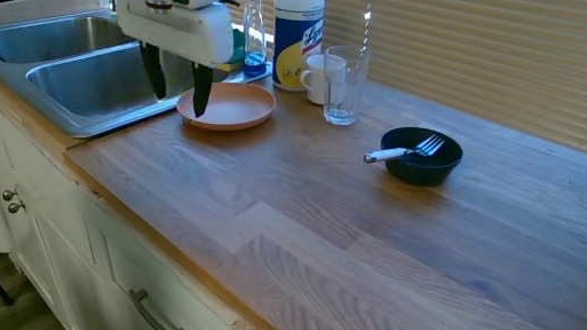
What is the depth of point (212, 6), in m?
0.55
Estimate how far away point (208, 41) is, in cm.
54.6
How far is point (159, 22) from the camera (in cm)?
59.5
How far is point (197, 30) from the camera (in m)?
0.56
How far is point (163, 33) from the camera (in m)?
0.60
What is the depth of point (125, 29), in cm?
64.8
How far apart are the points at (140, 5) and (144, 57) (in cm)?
8.5
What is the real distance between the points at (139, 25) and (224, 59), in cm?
14.6
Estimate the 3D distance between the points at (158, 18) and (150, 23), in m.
0.02
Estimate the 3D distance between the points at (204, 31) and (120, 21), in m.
0.18
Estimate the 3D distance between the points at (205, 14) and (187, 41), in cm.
5.6
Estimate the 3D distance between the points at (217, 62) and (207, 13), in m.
0.06
